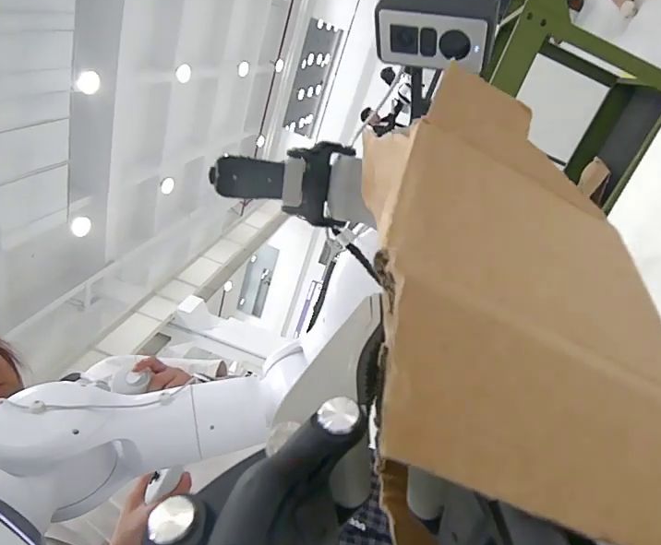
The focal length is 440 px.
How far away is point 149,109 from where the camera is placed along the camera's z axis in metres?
4.960

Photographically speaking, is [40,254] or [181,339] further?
[181,339]

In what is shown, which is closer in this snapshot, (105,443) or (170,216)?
(105,443)

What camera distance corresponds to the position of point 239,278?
6361mm

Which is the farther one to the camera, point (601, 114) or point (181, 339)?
point (181, 339)

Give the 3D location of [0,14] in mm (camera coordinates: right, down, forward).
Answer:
(-2395, -1876, 3512)

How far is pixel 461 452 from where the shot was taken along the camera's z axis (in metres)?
0.063

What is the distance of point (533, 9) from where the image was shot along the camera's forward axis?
0.629m

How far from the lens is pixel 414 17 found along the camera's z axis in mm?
241

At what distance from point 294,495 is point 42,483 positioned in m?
0.500

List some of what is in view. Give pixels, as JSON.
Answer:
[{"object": "carton", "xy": [513, 341]}]

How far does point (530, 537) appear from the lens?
0.193 feet

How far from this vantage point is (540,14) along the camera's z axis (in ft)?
2.061

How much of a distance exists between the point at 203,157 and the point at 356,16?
2771 mm

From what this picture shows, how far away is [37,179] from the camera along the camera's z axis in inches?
167.54

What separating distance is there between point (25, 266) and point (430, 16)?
5035 mm

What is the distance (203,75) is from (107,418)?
5645 millimetres

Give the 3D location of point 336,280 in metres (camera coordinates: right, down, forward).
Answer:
(0.004, 0.009, 0.452)
